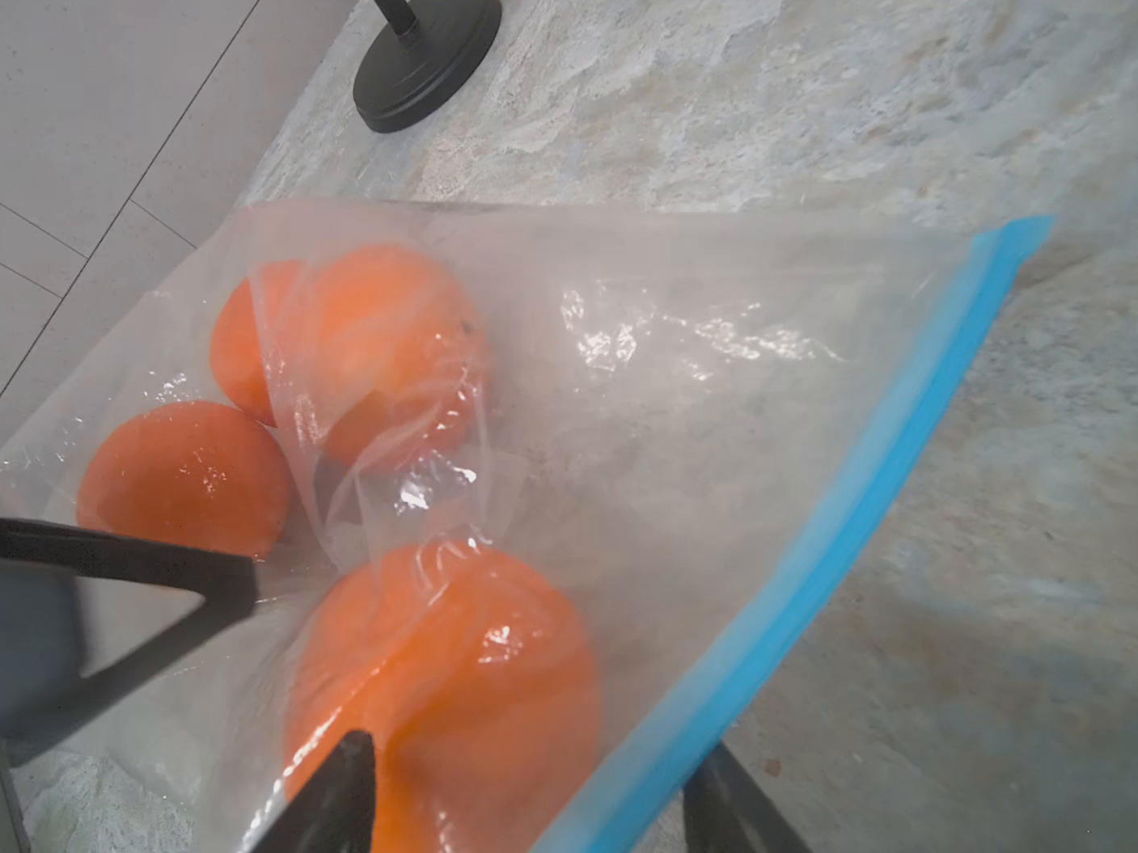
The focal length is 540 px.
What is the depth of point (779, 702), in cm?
14.4
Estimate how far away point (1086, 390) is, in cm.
13.7
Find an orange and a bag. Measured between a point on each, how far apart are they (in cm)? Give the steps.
Orange: at (185, 479), depth ≈ 19.0 cm
Bag: at (600, 421), depth ≈ 20.2 cm
Difference across the image ≈ 14.7 cm
Depth difference = 20.2 − 19.0 = 1.2 cm
Total distance = √(difference across the image² + depth difference²) = √(14.7² + 1.2²) = 14.7 cm
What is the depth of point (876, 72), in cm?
20.3
